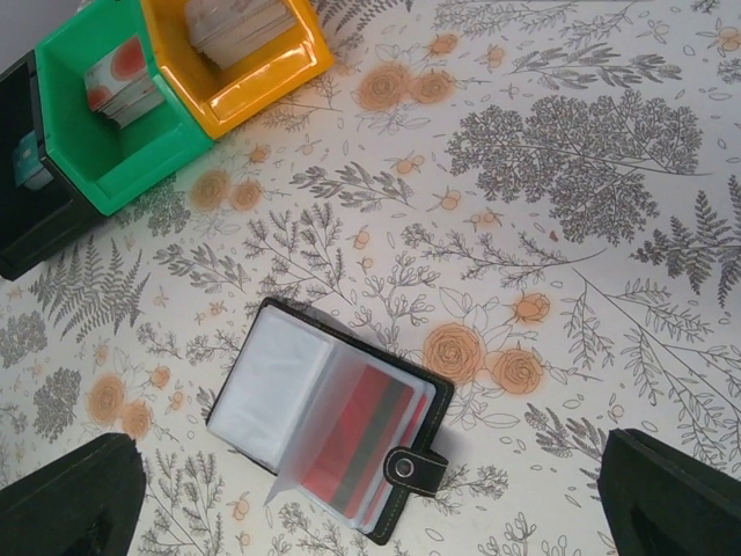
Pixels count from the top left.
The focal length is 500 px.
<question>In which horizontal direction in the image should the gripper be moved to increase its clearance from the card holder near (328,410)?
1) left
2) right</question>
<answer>2</answer>
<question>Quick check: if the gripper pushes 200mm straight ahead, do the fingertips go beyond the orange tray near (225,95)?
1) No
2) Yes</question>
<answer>1</answer>
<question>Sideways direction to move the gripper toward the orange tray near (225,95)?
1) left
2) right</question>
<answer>1</answer>
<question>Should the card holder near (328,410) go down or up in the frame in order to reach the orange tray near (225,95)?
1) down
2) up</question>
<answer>2</answer>
